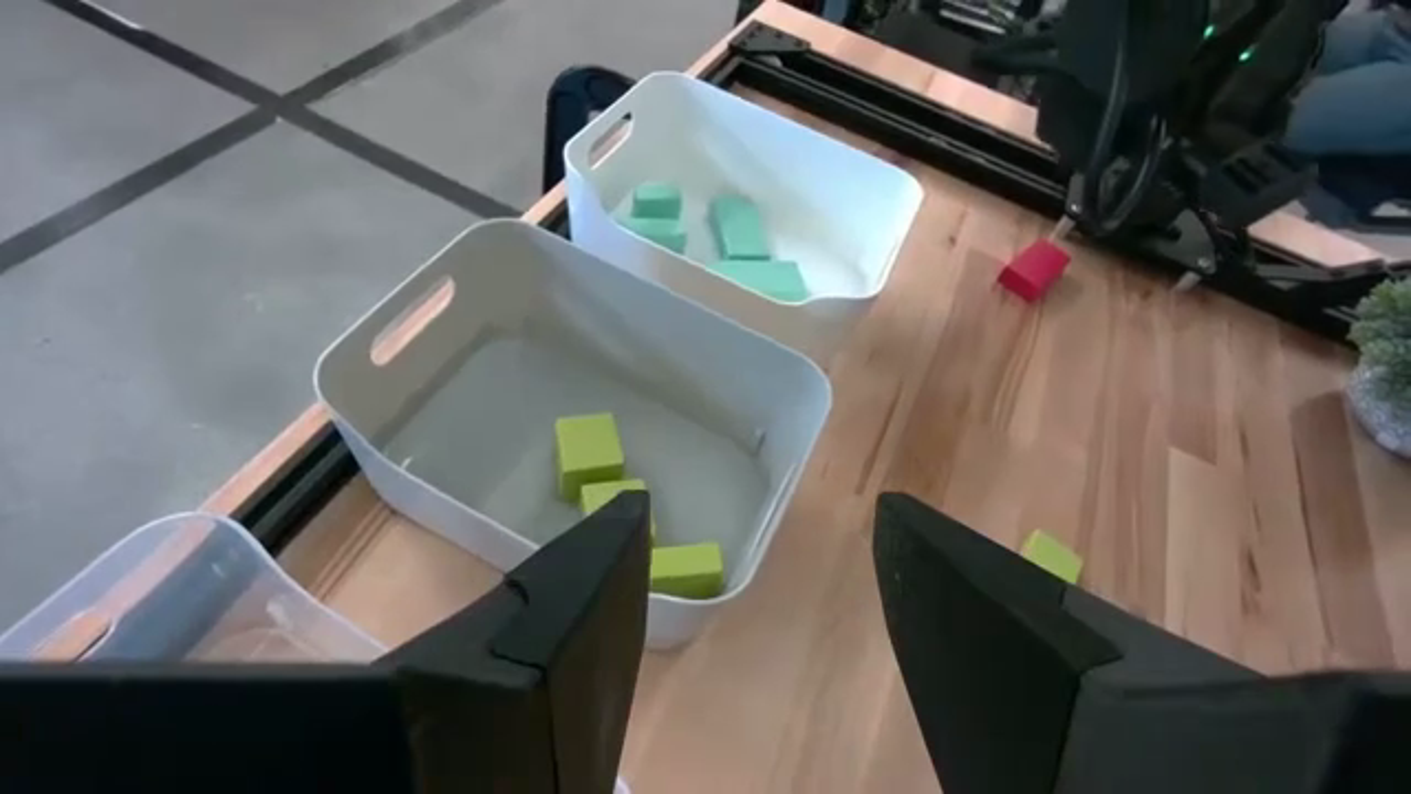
Considering only the image's vertical axis, to reach the red block at 1030,272, which way does the yellow-green block at 585,433 need to move? Answer: Up
Would moving the red block at 1030,272 left or right bring it to the horizontal centre of the image? Answer: Left
Given a 14 mm finger opening, is the yellow-green block at 585,433 too wide? Answer: Yes
